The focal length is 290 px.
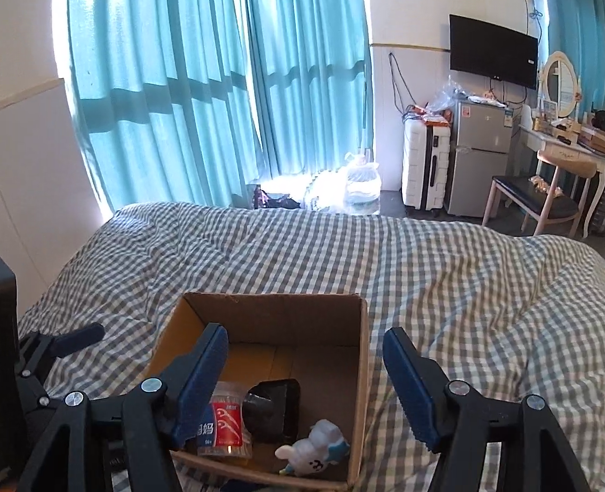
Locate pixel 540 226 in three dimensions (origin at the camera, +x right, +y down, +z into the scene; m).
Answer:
(1.135, -0.105, 1.016)

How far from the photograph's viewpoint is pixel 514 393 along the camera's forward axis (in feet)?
0.811

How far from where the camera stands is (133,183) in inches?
42.56

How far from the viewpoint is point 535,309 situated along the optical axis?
0.340 m

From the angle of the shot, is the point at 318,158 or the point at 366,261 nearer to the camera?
the point at 366,261

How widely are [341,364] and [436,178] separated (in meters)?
1.692

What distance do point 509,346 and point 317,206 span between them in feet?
5.500

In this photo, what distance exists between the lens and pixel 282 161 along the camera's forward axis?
239.7 cm

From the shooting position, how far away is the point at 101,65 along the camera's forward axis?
0.743 meters

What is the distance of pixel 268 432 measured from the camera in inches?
9.85

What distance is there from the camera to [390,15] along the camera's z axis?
4.823ft

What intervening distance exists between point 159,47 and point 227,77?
67.9 cm

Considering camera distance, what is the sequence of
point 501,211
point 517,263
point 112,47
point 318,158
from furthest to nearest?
point 318,158
point 501,211
point 112,47
point 517,263

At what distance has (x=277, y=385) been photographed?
285 millimetres

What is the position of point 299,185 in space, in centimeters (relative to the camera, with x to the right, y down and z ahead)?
(-2.7, -48.8, 227.1)

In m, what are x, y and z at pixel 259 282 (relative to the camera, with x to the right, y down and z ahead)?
(-0.072, 0.061, 0.474)

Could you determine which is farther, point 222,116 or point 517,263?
point 222,116

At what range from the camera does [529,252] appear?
1.450 ft

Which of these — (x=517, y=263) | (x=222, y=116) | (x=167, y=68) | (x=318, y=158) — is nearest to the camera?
(x=517, y=263)

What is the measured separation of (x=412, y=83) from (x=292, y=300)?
6.731 feet

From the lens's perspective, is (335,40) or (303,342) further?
(335,40)

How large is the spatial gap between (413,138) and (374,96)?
1.807 ft

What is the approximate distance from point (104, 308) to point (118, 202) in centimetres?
78.2
